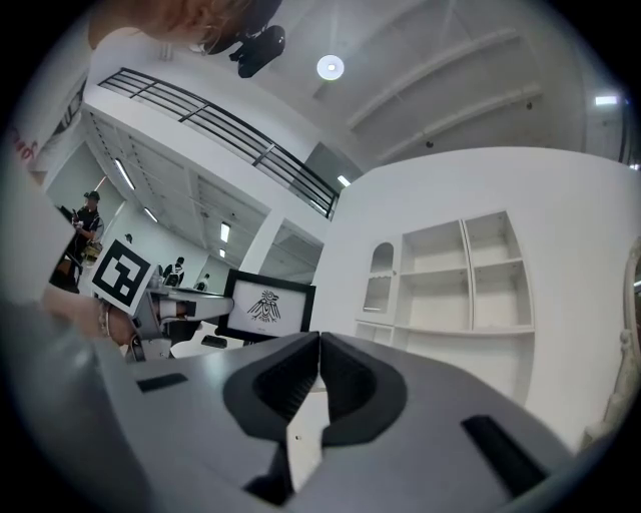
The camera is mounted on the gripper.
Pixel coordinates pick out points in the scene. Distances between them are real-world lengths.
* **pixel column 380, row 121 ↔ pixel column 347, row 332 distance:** 5.273 meters.
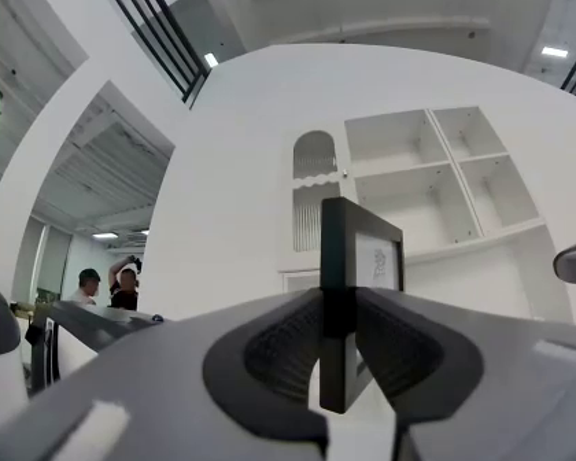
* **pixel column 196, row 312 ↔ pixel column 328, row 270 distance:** 1.189 meters.
